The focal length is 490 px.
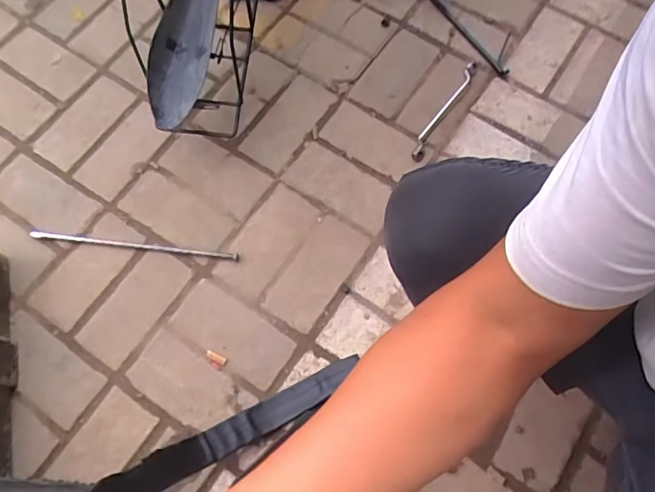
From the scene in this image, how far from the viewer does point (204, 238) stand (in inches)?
30.72

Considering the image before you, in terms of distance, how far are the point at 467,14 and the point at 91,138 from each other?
72.0 cm

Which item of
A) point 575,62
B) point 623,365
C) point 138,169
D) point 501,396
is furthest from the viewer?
point 575,62

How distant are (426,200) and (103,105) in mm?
679

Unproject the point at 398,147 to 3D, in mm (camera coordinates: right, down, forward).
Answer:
(119, -165, 826)

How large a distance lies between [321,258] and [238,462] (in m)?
0.31

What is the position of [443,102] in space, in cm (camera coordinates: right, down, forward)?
(20.6, -25.4, 87.4)

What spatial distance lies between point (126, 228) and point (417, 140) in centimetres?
49.5

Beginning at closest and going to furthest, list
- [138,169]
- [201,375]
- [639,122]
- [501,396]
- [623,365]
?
[639,122]
[501,396]
[623,365]
[201,375]
[138,169]

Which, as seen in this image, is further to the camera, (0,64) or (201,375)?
(0,64)

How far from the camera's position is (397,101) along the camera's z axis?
864 millimetres

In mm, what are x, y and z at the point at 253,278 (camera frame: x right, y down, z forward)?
(-114, 50, 758)

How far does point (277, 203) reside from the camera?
2.615 feet

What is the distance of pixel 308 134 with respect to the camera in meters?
0.83

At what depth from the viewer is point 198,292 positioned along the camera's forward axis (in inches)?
29.54

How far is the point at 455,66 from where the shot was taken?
879 millimetres

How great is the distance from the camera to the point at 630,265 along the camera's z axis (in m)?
0.26

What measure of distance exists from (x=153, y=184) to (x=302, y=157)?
0.823 ft

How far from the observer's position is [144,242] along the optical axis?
774 millimetres

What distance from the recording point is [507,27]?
3.084ft

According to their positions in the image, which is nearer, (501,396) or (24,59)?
(501,396)

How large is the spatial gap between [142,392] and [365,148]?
515 millimetres
